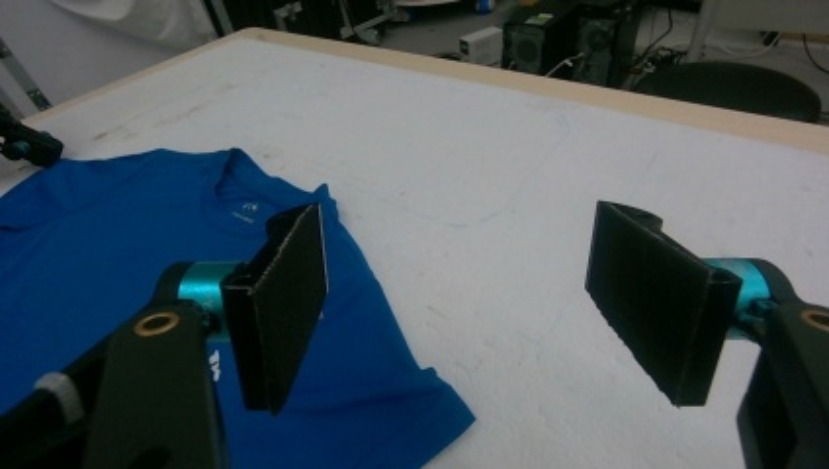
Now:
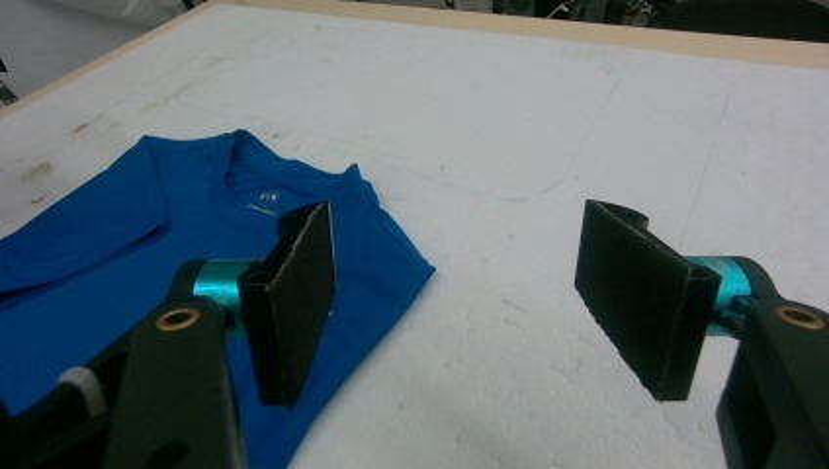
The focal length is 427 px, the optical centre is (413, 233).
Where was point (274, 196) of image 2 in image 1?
[255, 206]
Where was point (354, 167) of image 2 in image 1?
[324, 186]
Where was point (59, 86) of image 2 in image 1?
[88, 99]
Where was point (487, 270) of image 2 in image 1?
[421, 282]
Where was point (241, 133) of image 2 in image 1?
[236, 151]
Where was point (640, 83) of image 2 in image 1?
[586, 135]
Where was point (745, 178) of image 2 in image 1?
hidden
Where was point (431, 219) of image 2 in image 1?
[383, 236]
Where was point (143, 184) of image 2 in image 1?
[145, 188]
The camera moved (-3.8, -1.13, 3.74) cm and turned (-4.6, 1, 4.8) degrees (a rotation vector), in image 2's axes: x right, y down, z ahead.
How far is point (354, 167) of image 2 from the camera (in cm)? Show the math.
Same point in image 1: (324, 186)
Lens distortion: small
Without the rotation = (324, 186) rotated by (4.6, -1, -4.8) degrees = (310, 159)
Parallax in x = 310 - 354 = -44 px
Pixels from centre = 310 - 413 = -103 px
Depth = (focal length × move right - pixels from centre × move ahead) / parallax = (427 × (-3.8) - (-103) × 3.74) / (-44) = (-1622.6 - (-385.22)) / (-44) = -1237.38 / (-44) = 28.1 cm
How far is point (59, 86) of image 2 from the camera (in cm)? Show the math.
Same point in image 1: (88, 99)
Lens distortion: small
Without the rotation = (88, 99) rotated by (4.6, -1, -4.8) degrees = (55, 88)
Parallax in x = 55 - 59 = -4 px, too small to triangulate
Depth by eye ≈ 52.4 cm
